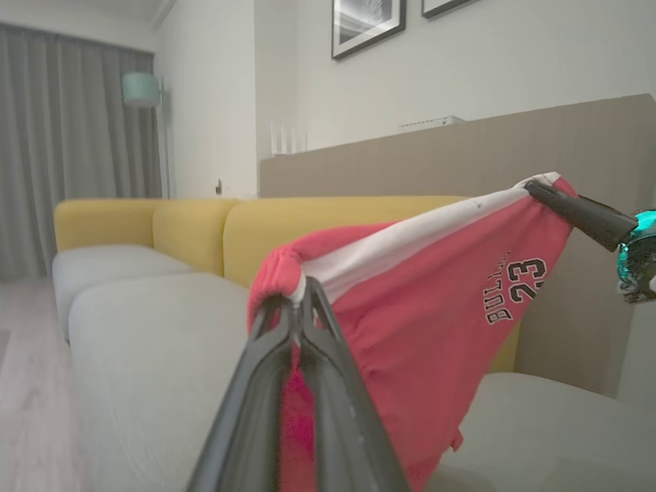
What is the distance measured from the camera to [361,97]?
1.604 m

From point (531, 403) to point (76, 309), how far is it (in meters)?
1.231

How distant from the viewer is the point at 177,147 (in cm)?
282.2

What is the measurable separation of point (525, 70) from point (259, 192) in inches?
49.73

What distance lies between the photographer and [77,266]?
148.0 centimetres

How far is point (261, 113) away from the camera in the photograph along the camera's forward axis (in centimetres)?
181.8

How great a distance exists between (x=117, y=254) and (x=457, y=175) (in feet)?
5.791

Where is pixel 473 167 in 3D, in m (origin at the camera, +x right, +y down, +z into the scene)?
(0.398, -0.215, 0.971)

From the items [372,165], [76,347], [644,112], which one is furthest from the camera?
[372,165]

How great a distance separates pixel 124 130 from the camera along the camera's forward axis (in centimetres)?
302.8

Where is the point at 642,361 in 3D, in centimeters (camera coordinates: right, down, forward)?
(83.3, 30.5, 91.7)

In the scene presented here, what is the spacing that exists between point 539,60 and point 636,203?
591 mm

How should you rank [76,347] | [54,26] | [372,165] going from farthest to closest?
1. [54,26]
2. [372,165]
3. [76,347]

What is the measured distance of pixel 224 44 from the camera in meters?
2.015

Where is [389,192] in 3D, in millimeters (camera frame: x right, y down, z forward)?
(208, -184, 1190)

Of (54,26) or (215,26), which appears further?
(54,26)

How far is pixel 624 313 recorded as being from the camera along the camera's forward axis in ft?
2.589

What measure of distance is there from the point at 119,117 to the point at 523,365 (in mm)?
3584

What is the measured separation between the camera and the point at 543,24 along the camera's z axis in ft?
3.472

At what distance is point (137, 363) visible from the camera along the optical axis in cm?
60.8

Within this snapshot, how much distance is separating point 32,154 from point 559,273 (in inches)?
141.34

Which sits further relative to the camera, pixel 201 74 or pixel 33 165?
pixel 33 165

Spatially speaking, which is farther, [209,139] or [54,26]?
[54,26]
